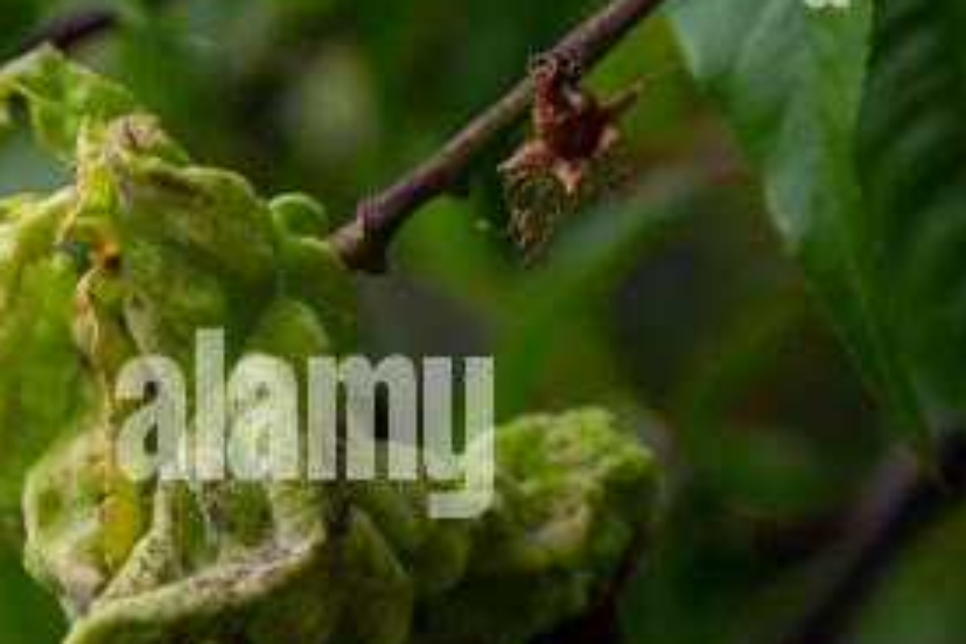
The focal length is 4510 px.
How far is the dried brown flower remnant near (561, 155) from me, looking through this camera? Answer: 42 cm.
How far is the diseased leaf tissue near (222, 554) from me, looking through this camera? Answer: 41 cm.
How far is the spot at (953, 547) from me, looking through this camera? Answer: 80 cm.
How far is the spot at (47, 218) from me, looking through this camera? Answer: 42 cm.
How far is the spot at (316, 551) from me, looking through this camera? Answer: 41 cm.
How far is the spot at (131, 159) from me, looking through this camera? Answer: 41 cm.
